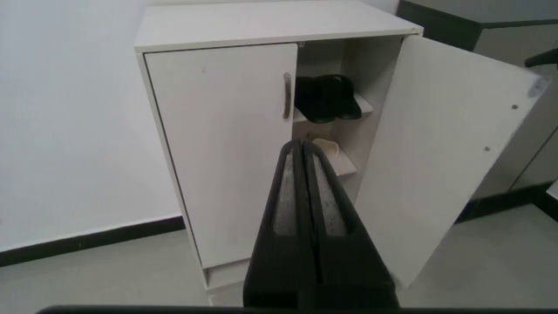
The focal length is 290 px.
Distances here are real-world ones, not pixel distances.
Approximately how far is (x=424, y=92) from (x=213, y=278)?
77.2 centimetres

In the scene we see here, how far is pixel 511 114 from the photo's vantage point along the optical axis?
425 mm

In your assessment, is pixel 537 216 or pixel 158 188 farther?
pixel 537 216

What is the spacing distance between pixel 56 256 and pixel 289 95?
0.981 meters

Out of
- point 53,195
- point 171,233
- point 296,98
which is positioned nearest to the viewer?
point 296,98

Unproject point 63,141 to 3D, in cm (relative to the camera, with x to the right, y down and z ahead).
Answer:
(-54.8, -4.7, 72.6)

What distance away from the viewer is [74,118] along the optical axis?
69.7 centimetres

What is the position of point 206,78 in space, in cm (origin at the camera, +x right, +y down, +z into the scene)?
(-11.1, -12.6, 44.2)

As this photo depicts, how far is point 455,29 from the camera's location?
602mm

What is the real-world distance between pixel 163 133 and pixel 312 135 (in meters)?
0.517

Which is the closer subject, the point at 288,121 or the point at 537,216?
the point at 288,121

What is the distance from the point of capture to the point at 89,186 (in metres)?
0.827

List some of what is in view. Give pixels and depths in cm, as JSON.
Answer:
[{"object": "open door", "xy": [453, 149], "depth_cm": 52.2}]

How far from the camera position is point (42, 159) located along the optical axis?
2.424 feet

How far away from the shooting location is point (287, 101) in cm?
50.3

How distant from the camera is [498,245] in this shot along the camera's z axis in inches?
41.32

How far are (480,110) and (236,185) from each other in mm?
458

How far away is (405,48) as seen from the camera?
0.545 meters
